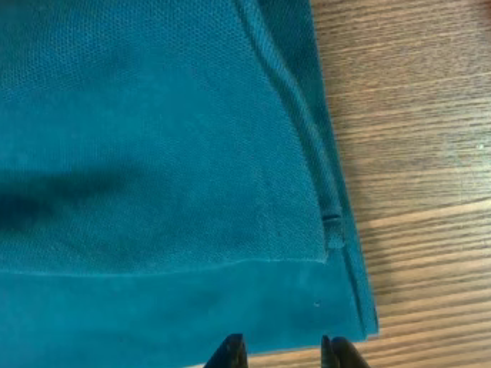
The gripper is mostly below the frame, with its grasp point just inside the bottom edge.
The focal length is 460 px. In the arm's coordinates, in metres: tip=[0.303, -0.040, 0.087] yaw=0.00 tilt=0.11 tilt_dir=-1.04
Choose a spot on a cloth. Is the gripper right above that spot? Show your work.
Cloth: at (97, 221)
Spot straight below the gripper: (283, 166)
Offset right in the picture ≈ -0.071 m
Offset up in the picture ≈ -0.022 m
Picture right, in the arm's axes = (cos(yaw), sin(yaw)) = (cos(0.00), sin(0.00)) = (1.000, 0.000)
Picture up, in the arm's axes = (-sin(yaw), cos(yaw)) = (0.000, 1.000)
Move = offset right * picture right + offset up * picture up = -0.071 * (1.000, 0.000) + (-0.022) * (0.000, 1.000) = (-0.071, -0.022) m
Goal = tip + move = (0.303, -0.040) + (-0.071, -0.022) = (0.232, -0.062) m
Length of the move = sqrt((-0.071)^2 + (-0.022)^2) = 0.074 m
Lined up (within 0.02 m)? 0.074 >= 0.02, so no
